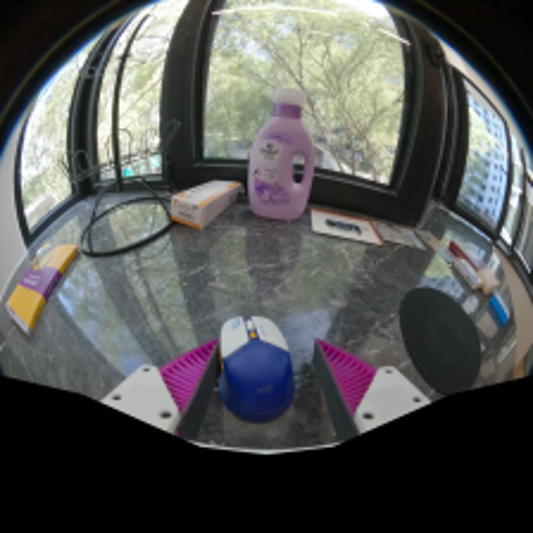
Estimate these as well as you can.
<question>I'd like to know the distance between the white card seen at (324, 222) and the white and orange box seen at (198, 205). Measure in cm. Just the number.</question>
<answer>26.2</answer>
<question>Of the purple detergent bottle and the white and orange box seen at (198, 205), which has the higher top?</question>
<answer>purple detergent bottle</answer>
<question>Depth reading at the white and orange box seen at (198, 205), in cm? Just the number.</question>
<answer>34.5</answer>
